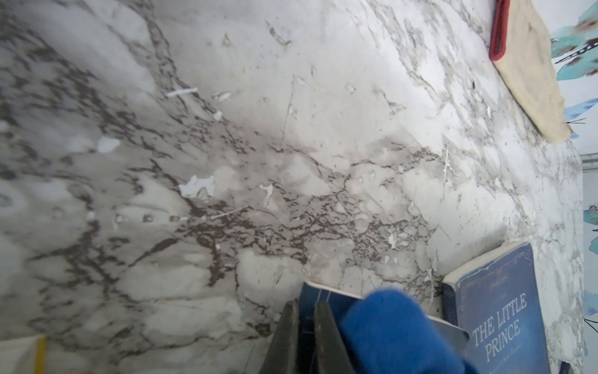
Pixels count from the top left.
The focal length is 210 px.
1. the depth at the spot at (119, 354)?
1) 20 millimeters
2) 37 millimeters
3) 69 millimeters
3
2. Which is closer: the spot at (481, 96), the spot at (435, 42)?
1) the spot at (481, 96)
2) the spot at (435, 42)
2
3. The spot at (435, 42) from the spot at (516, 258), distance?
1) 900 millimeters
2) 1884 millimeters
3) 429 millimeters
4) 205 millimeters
4
